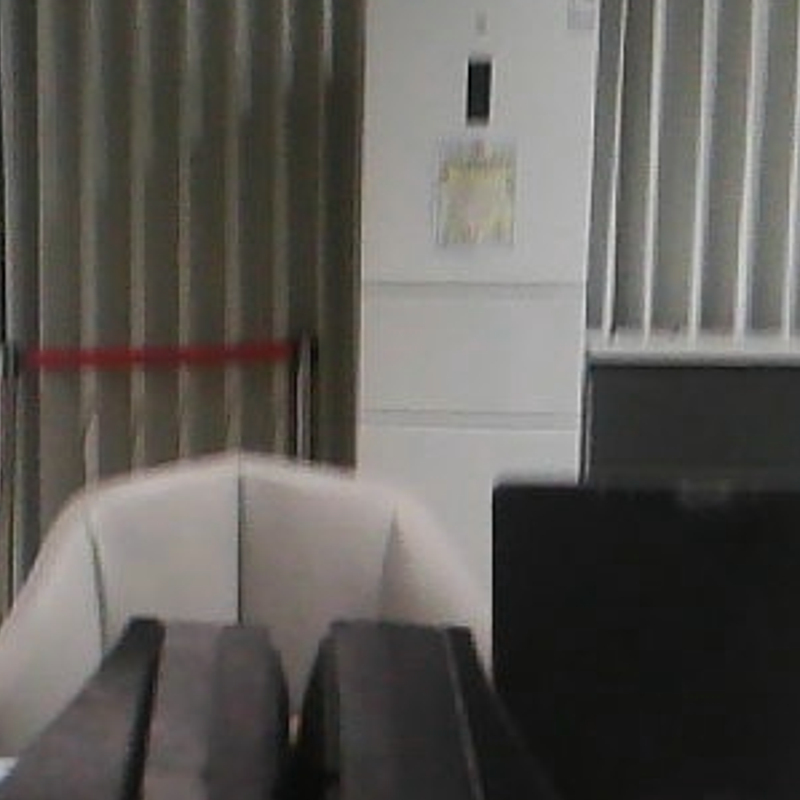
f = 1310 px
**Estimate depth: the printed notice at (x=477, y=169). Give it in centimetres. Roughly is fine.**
343 cm or so.

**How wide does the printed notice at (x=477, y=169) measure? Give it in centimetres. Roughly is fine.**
Best guess: 20 cm.

